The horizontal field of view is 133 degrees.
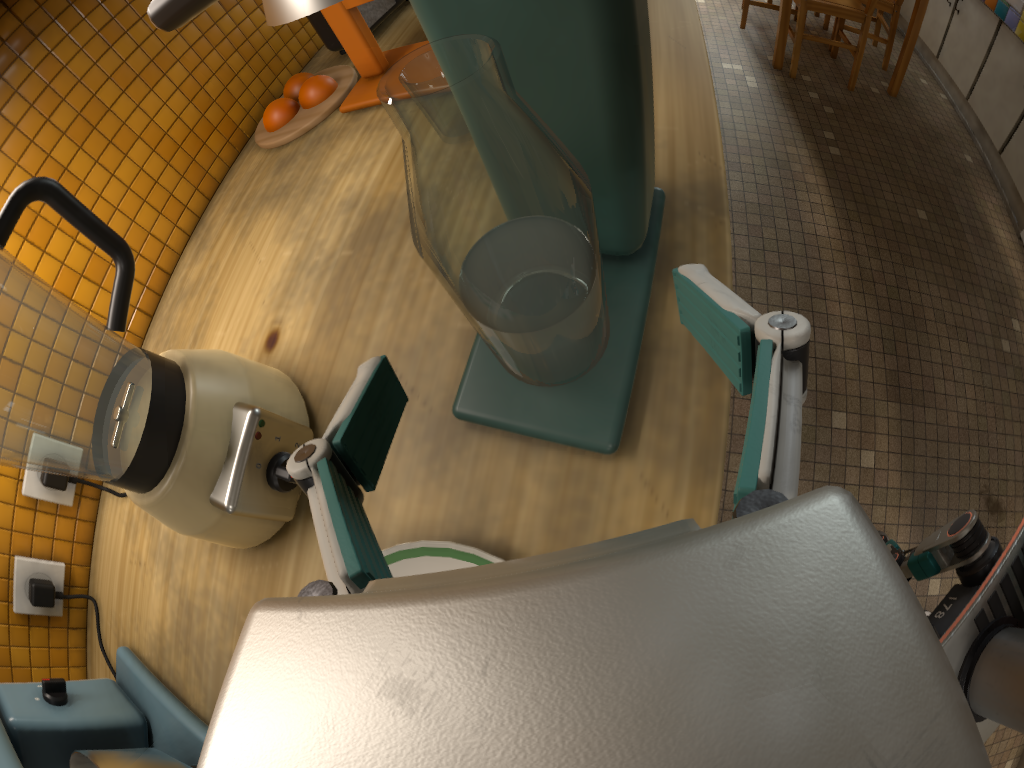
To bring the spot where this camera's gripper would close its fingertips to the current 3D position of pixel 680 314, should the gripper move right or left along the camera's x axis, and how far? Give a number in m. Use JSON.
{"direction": "right", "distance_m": 0.060}

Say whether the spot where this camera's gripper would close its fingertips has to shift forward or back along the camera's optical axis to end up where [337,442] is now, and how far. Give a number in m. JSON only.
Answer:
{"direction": "back", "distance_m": 0.038}

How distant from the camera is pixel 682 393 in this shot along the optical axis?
28.4cm

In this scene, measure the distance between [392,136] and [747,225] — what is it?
4.161 feet

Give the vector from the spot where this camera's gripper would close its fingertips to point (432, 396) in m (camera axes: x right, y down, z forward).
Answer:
(-0.069, 0.025, 0.160)

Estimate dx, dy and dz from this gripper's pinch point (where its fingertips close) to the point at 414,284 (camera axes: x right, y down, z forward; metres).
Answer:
(-0.093, -0.071, 0.200)

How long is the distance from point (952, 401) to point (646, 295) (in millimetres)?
1448

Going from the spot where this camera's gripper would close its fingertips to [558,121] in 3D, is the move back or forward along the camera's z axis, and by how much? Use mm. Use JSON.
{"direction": "forward", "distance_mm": 25}

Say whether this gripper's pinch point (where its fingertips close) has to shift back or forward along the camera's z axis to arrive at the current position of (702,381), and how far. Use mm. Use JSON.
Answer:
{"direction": "forward", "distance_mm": 112}

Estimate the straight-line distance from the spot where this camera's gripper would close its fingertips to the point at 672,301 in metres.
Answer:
0.18

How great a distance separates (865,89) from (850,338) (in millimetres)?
1547

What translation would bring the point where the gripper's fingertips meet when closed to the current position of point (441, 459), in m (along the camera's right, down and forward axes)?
(-0.059, 0.070, 0.141)

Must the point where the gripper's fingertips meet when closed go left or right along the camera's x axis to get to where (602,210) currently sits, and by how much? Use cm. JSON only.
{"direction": "right", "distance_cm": 4.8}

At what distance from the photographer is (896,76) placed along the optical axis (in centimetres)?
118.4

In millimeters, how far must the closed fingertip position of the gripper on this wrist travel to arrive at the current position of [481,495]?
158

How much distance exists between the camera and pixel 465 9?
141 mm

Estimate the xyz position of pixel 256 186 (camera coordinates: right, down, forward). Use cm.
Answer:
(-36.8, -28.5, 51.9)

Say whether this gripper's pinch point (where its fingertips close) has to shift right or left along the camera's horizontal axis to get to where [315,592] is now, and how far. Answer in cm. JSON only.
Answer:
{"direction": "left", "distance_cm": 4.2}

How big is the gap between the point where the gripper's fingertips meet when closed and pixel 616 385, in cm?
12.6

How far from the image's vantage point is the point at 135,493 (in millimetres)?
240
